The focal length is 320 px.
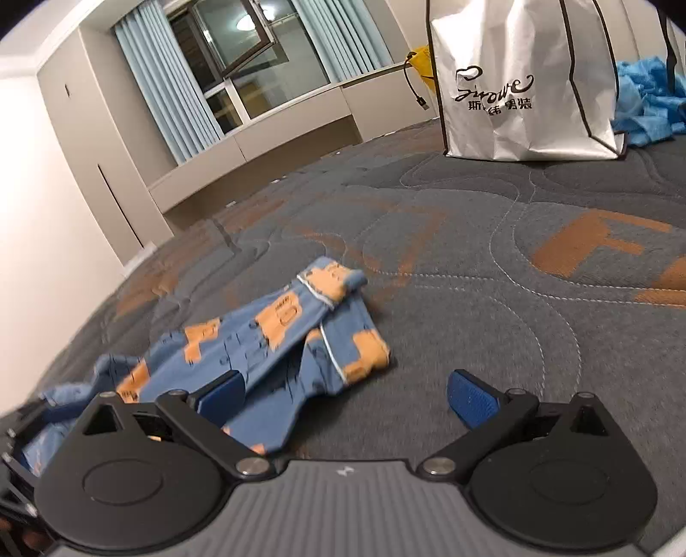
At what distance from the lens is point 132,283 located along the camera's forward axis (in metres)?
0.92

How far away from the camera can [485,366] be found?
161 millimetres

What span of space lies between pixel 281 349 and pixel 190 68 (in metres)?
2.76

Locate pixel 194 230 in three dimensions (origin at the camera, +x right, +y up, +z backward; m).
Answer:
(-0.637, 0.270, -1.201)

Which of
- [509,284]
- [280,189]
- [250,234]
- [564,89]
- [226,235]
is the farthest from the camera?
[280,189]

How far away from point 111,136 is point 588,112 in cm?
240.9

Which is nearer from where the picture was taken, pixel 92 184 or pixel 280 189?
pixel 280 189

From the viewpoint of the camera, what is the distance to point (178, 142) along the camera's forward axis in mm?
1976

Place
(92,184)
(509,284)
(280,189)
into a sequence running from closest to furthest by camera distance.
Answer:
(509,284)
(280,189)
(92,184)

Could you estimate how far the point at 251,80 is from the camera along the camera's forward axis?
2052mm

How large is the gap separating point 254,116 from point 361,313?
2.55 metres

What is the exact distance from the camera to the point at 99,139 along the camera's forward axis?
147.6 centimetres

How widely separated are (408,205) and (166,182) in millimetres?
1918

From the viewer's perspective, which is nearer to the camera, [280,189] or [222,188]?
[280,189]

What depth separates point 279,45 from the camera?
6.330 ft

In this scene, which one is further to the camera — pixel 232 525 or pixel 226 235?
pixel 226 235

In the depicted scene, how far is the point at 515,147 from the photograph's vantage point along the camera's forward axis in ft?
1.27

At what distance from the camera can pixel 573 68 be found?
29.0 cm

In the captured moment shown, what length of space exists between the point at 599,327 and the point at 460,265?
13.1 centimetres

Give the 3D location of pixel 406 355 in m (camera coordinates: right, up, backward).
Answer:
(0.037, -0.038, -0.195)

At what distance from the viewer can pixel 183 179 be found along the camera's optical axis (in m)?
1.74

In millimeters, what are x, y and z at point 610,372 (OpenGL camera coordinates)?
(135, -39, -117)

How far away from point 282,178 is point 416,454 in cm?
134.7
